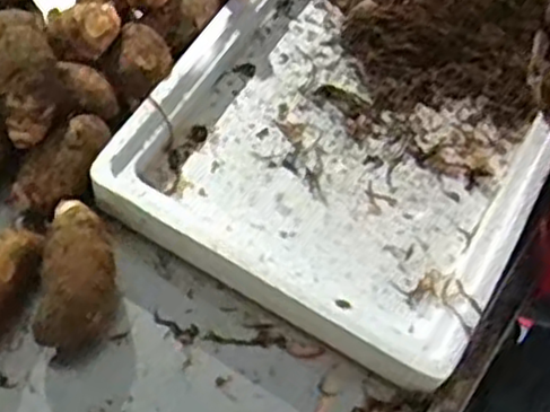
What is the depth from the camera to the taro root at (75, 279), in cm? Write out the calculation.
Opposite edges: (85, 204), (62, 357)
Physical span parallel to the image plane ≈ 11.3 cm
Span in pixels = √((85 - 62)² + (357 - 204)²) = 155 px
Focal length ≈ 840 px
Depth = focal length × physical span / span in pixels = 840 × 11.3 / 155 = 61.2 cm
